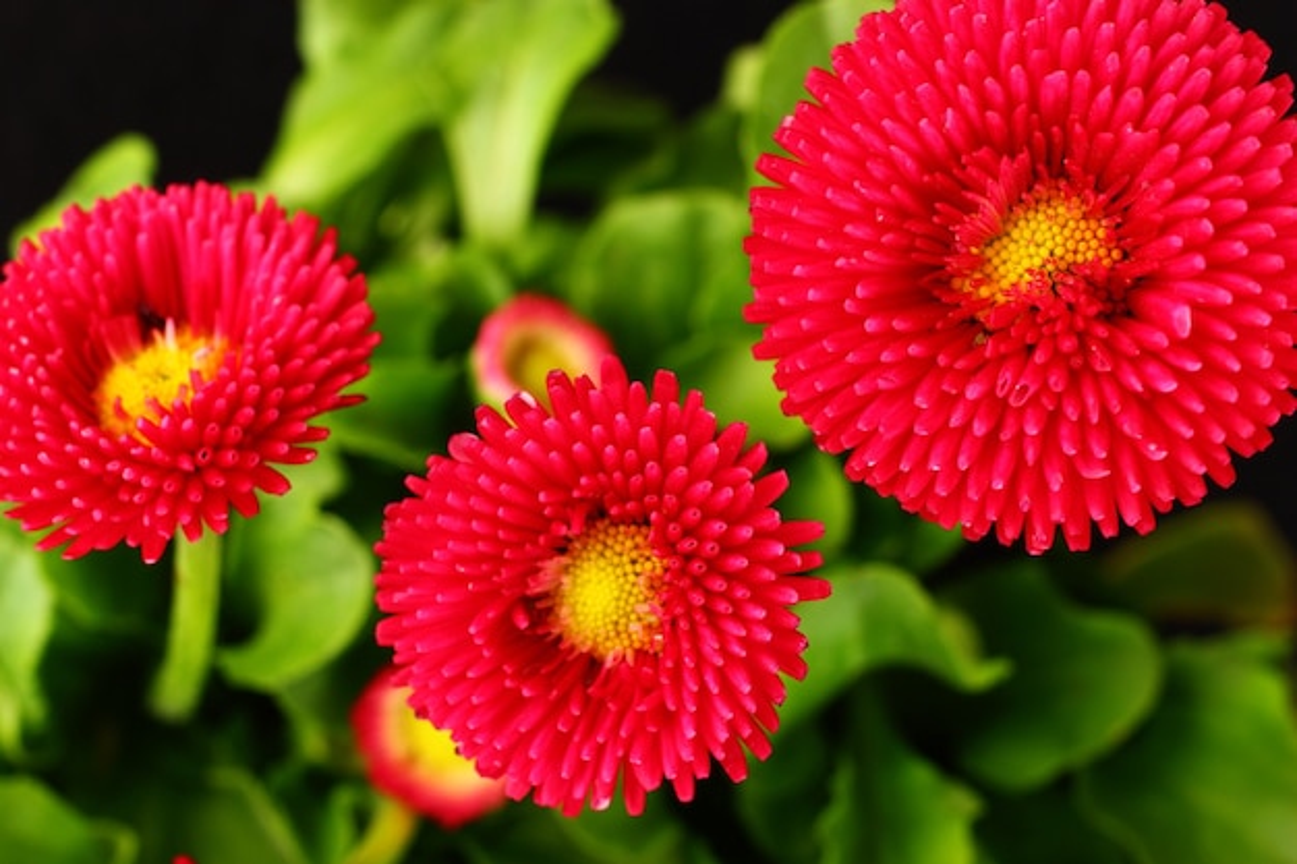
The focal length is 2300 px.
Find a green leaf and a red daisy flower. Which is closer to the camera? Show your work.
Green leaf: at (297, 585), depth ≈ 23.2 cm
Red daisy flower: at (597, 591), depth ≈ 17.5 cm
Compare the depths: 17.5 < 23.2
Closer to the camera: red daisy flower
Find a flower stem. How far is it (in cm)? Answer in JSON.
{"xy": [189, 628], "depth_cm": 22.1}
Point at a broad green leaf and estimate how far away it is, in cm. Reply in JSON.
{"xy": [881, 639], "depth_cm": 22.7}
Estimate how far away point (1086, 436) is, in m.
0.168
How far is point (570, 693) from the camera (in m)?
0.174
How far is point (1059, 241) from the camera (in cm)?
17.2
